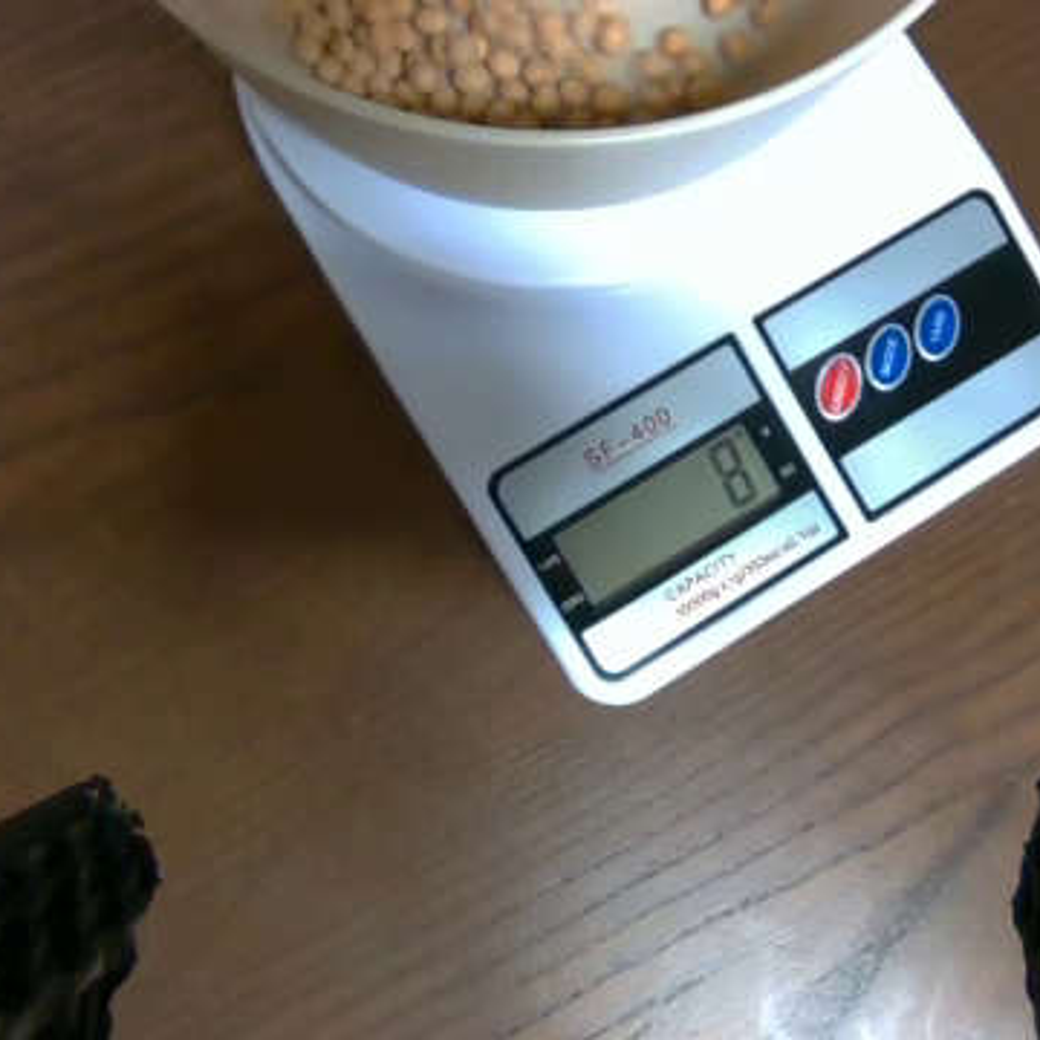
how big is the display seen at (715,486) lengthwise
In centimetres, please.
5.1
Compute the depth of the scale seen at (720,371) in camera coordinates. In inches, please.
8.5
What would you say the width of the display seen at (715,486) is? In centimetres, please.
1.8
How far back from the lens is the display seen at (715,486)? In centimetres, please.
21.6
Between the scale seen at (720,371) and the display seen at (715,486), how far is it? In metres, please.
0.027
